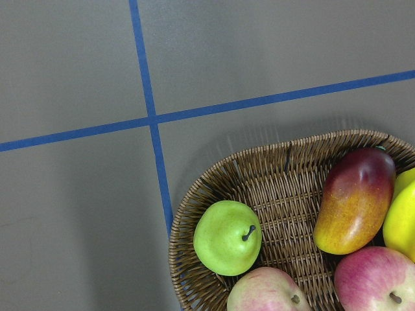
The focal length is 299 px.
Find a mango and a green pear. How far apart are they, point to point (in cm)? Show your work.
Mango: at (353, 201), depth ≈ 29.8 cm
Green pear: at (227, 236), depth ≈ 27.5 cm
Offset across the image ≈ 13.1 cm
Depth offset = 29.8 - 27.5 = 2.3 cm
Distance = √(offset across the image² + depth offset²) = √(13.1² + 2.3²) = 13.3 cm
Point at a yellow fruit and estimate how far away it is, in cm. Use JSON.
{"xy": [402, 214], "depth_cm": 29.4}
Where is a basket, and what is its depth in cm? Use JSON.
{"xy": [278, 194], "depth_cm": 35.1}
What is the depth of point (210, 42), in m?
0.365
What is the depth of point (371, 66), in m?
0.365
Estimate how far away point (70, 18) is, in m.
0.365
